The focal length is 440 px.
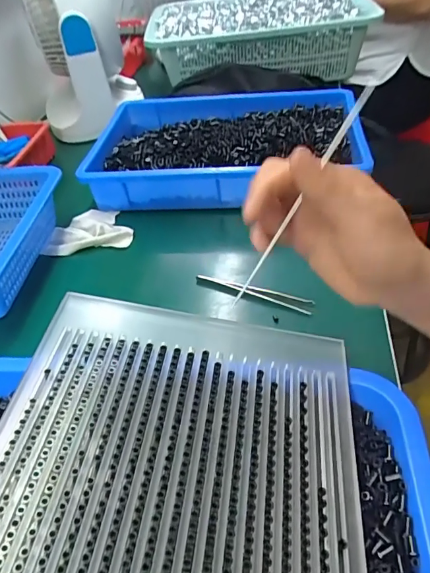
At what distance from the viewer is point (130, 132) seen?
73.7 centimetres

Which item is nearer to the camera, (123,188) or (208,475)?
(208,475)

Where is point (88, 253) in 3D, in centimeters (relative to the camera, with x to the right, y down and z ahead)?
(-15.7, -4.0, 54.2)

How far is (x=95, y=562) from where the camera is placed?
22.8 centimetres

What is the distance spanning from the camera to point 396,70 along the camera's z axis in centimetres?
119.4

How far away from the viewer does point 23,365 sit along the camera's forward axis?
38.8cm

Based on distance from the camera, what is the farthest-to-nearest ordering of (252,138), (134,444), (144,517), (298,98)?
(298,98), (252,138), (134,444), (144,517)

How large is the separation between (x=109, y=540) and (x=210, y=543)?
5.5cm

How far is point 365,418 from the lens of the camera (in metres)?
0.339

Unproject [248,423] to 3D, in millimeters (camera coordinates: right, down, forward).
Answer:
(23, 91, 292)

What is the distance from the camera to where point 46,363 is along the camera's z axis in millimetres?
315

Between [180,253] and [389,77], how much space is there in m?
0.997

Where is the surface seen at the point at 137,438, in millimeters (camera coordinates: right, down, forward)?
(-49, 96, 278)

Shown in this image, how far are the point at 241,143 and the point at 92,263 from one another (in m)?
0.260

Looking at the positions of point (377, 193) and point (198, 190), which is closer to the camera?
point (377, 193)

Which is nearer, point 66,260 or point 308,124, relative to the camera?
point 66,260

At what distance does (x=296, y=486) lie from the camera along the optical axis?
0.877ft

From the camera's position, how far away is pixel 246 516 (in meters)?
0.252

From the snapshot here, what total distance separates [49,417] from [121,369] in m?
0.056

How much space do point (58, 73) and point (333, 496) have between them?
0.797 m

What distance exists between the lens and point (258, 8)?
0.868m

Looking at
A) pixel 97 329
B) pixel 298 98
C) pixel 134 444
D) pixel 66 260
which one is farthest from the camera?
pixel 298 98

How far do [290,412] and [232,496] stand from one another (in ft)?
0.234
